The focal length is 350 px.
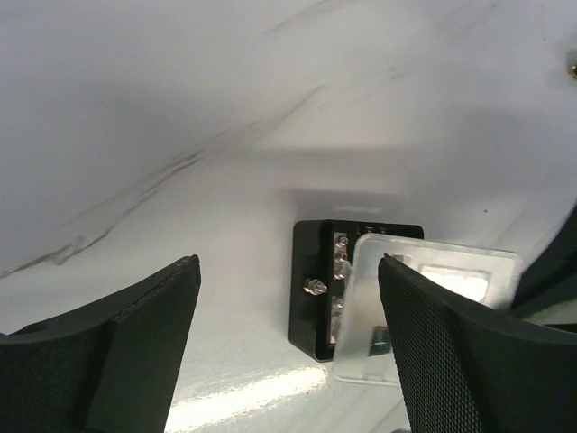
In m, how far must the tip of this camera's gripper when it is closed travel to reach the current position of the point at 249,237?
0.076

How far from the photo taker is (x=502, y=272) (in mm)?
185

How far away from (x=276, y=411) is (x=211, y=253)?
0.375 feet

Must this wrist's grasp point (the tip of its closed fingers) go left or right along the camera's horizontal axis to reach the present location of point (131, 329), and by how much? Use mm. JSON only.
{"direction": "left", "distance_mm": 34}

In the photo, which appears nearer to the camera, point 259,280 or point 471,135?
point 259,280

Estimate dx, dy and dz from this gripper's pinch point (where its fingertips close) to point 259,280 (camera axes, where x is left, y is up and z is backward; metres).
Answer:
(0.012, -0.022, -0.076)

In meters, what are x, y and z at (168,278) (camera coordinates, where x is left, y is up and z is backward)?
(0.040, -0.020, -0.116)

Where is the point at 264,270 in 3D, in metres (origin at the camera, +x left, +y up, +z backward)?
(0.015, -0.034, -0.228)

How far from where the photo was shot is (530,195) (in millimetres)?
364

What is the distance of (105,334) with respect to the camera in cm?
7.7

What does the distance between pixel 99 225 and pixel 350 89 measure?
0.191m

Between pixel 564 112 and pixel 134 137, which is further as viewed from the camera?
pixel 564 112

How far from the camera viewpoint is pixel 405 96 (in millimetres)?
285

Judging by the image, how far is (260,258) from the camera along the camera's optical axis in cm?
22.6

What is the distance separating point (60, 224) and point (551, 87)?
479 mm

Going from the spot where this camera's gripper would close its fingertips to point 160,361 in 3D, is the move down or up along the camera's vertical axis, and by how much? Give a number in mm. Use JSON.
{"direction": "down", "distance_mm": 26}

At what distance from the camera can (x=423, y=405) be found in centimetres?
10.0

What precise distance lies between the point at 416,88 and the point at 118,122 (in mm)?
229

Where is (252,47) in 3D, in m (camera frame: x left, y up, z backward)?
(0.023, 0.109, -0.225)

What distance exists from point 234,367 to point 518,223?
0.312 m

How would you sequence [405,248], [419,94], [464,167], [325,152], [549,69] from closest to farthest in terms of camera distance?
[405,248] < [325,152] < [419,94] < [464,167] < [549,69]

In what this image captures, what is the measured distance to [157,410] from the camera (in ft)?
0.347

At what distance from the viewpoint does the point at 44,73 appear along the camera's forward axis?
0.572ft

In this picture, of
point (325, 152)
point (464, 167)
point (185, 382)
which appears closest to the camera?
point (185, 382)

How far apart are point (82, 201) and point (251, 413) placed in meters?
0.162

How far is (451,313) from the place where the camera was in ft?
0.280

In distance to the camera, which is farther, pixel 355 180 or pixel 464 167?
pixel 464 167
